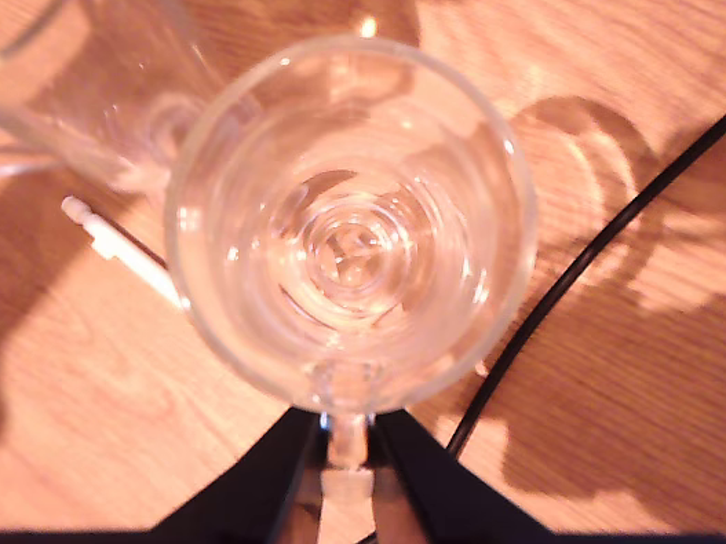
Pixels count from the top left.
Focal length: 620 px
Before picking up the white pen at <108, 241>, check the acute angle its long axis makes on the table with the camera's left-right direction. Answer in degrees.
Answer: 38
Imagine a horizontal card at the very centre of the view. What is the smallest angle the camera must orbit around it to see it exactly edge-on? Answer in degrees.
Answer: 75
